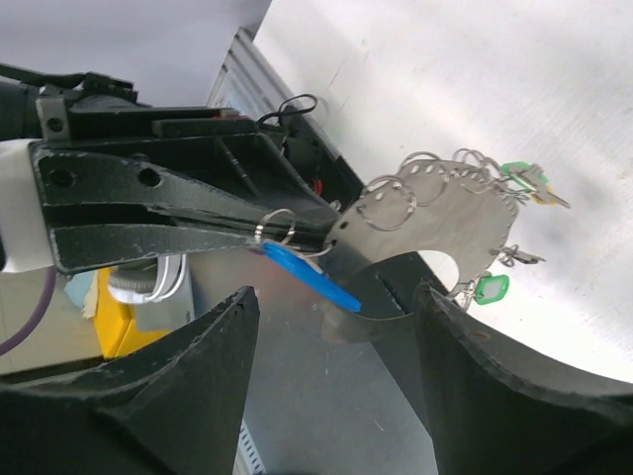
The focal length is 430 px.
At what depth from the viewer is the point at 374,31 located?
0.520 m

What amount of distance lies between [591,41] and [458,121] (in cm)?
13.2

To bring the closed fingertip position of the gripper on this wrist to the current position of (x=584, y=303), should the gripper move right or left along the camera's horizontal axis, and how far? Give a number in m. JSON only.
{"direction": "right", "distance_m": 0.223}

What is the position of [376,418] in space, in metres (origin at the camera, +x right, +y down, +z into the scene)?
(0.075, 0.224, 0.523)

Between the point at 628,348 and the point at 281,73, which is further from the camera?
the point at 281,73

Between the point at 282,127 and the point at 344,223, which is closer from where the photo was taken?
the point at 344,223

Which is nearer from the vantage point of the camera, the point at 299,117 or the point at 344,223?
the point at 344,223

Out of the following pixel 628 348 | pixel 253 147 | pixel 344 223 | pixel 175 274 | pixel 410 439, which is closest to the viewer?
pixel 344 223

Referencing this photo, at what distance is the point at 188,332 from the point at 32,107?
21.1cm

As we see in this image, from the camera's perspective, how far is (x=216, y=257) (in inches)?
31.28

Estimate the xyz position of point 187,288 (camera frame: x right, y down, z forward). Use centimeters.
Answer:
(-24.7, 9.8, 83.6)

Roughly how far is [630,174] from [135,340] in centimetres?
257.2

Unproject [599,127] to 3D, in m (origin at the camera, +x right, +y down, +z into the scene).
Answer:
(0.237, -0.092, 0.342)

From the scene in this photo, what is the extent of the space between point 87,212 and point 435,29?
414 mm

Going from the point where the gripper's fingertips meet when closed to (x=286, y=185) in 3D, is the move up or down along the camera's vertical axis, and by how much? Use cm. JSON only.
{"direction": "up", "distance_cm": 4.4}

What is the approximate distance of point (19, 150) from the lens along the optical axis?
0.185 meters

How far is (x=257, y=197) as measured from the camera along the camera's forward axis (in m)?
0.190

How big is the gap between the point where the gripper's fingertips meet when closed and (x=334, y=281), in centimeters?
3.4

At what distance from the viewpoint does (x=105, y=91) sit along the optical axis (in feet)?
0.999

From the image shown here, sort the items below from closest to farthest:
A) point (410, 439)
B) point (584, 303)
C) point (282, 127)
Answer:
point (584, 303)
point (410, 439)
point (282, 127)

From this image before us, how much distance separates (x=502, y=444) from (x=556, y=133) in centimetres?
37.6

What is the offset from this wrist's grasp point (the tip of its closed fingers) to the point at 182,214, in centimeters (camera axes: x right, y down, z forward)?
(-6.4, -2.9, 3.6)

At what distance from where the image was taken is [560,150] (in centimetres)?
36.5

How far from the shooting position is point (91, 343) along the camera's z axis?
100.58 inches

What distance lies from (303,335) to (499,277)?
315 mm

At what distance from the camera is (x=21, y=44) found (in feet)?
2.028

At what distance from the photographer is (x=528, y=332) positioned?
15.20 inches
